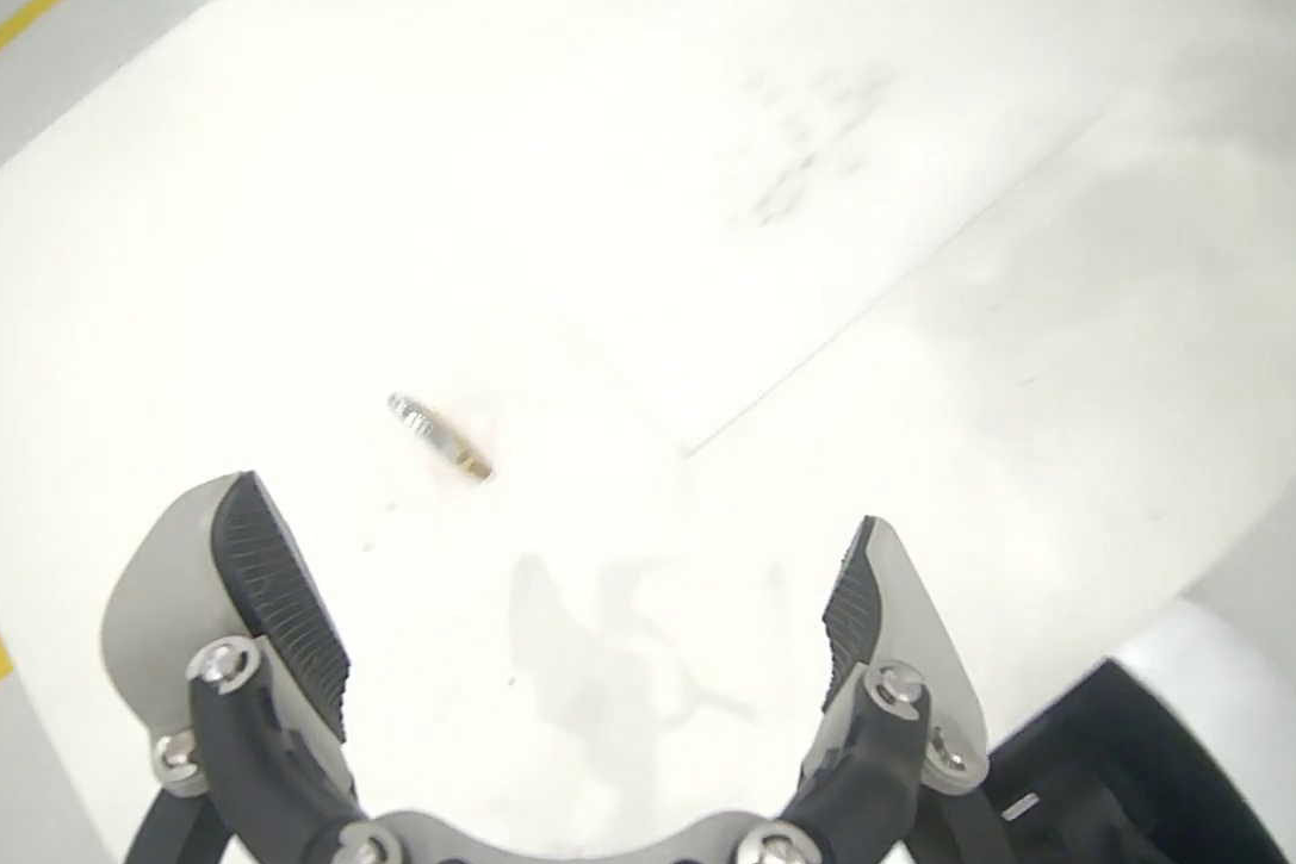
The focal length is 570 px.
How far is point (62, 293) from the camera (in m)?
0.314
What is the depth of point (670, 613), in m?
0.270
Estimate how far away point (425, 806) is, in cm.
27.1
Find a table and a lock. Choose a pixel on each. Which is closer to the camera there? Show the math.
Table: at (676, 44), depth ≈ 29.6 cm
Lock: at (438, 439), depth ≈ 25.6 cm
Depths: 25.6 < 29.6
Closer: lock
